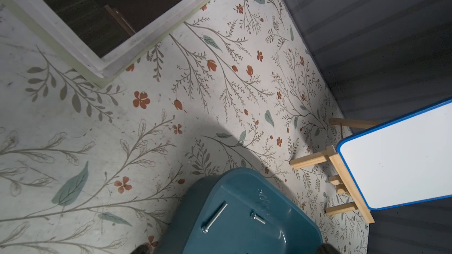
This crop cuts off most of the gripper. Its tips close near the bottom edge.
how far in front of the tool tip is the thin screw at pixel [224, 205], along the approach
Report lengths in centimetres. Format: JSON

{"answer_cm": 12.0}

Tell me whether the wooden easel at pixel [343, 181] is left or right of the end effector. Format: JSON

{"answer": "right"}

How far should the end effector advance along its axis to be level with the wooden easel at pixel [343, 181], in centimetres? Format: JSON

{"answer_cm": 19.6}

